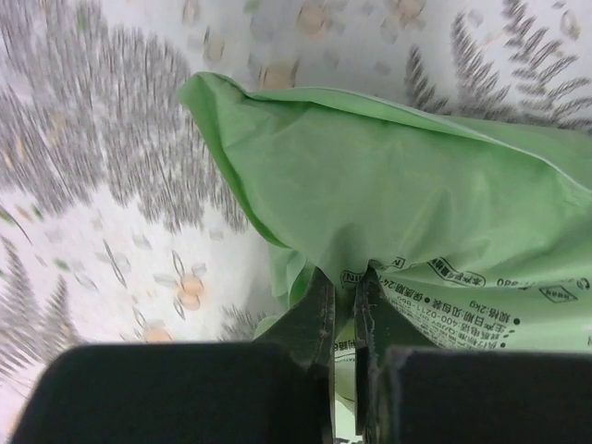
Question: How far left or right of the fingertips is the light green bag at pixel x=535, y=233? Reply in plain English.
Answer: The TCP must translate sideways to align with the light green bag at pixel x=535, y=233, by 0.064 m right.

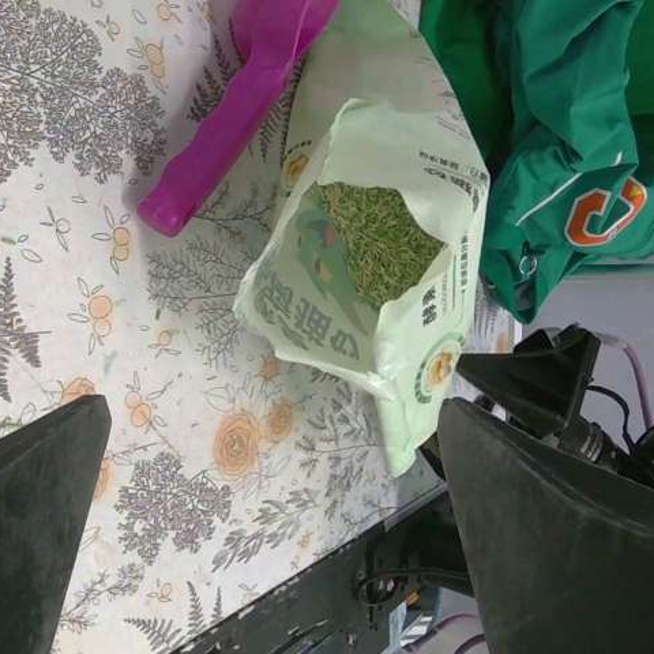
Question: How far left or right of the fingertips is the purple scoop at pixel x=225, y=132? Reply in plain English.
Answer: The TCP must translate sideways to align with the purple scoop at pixel x=225, y=132, by 0.027 m left.

